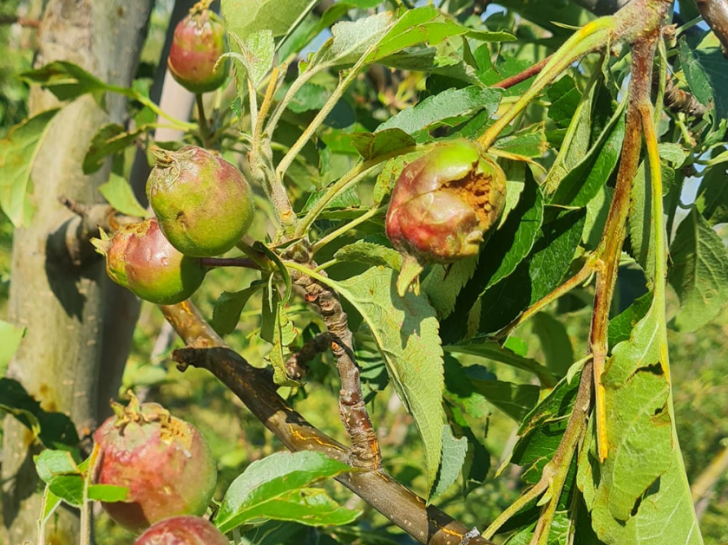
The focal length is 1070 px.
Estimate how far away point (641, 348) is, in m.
0.302
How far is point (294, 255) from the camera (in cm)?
34.3
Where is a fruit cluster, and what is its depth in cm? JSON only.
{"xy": [180, 225], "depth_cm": 32.9}
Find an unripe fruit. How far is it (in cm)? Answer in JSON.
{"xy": [154, 464], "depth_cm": 34.7}
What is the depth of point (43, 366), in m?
0.615
